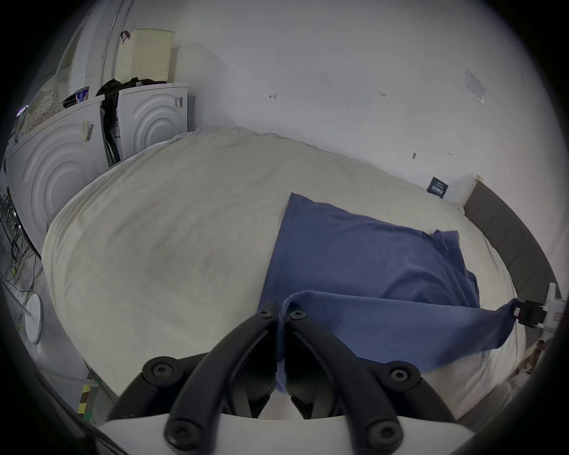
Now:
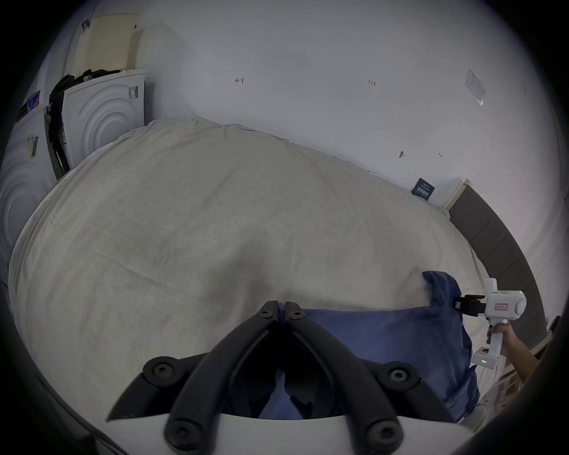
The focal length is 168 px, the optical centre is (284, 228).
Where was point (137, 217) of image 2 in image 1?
[197, 188]
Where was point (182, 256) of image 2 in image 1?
[234, 211]
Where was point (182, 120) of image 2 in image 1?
[223, 129]
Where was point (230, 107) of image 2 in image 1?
[265, 119]
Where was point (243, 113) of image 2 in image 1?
[276, 123]
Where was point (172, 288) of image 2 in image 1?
[225, 227]
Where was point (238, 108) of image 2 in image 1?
[271, 120]
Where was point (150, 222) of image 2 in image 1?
[208, 191]
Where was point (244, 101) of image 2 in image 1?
[276, 114]
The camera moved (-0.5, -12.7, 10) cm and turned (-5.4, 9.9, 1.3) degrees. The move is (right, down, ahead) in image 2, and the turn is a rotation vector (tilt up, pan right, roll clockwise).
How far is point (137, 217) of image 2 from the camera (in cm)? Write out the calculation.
Same point in image 1: (197, 188)
Lens distortion: too large to triangulate
Depth by eye ≈ 28.5 cm
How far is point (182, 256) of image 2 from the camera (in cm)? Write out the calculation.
Same point in image 1: (234, 211)
Lens distortion: too large to triangulate
Depth by eye ≈ 26.6 cm
